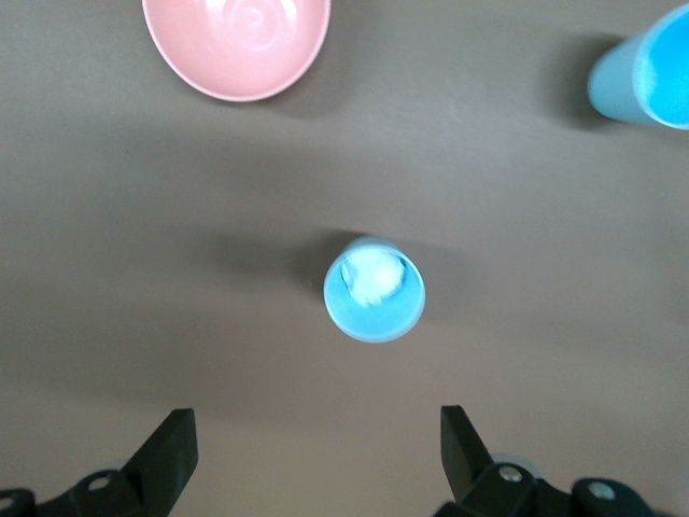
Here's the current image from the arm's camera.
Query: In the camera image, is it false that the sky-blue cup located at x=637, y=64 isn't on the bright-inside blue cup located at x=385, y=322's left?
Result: no
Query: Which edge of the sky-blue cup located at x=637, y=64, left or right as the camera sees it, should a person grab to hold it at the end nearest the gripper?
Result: left
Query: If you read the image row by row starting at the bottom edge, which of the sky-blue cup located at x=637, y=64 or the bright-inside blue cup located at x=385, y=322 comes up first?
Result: the bright-inside blue cup
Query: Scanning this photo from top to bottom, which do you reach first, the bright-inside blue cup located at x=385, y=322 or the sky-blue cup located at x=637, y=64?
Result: the sky-blue cup
